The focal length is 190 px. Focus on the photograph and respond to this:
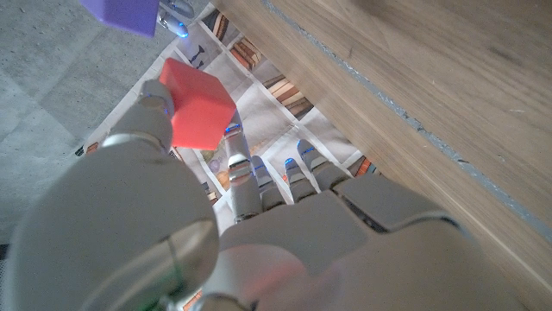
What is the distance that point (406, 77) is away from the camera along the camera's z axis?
8.79 inches

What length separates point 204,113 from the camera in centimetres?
12.9

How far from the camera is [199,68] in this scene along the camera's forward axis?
2.505 feet

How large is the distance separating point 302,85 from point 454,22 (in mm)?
415

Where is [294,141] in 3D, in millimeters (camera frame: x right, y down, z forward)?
(68, -52, 579)

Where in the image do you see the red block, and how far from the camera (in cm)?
(198, 103), 12.3 cm

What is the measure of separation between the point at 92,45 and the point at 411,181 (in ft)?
3.435

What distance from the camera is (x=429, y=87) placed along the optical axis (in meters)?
0.208

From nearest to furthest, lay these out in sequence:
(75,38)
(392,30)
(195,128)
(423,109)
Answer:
(195,128)
(392,30)
(423,109)
(75,38)

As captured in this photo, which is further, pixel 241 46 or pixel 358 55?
pixel 241 46

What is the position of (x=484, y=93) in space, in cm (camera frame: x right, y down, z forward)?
(18.3, -5.3, 16.7)

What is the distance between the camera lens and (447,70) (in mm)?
180

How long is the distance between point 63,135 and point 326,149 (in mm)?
1077

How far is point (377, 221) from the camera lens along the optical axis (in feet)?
0.205

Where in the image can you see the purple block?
(125, 13)

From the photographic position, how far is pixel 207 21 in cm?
80.4

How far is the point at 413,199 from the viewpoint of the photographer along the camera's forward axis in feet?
0.215

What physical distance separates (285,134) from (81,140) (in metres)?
0.955

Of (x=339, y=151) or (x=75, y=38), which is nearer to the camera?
(x=339, y=151)
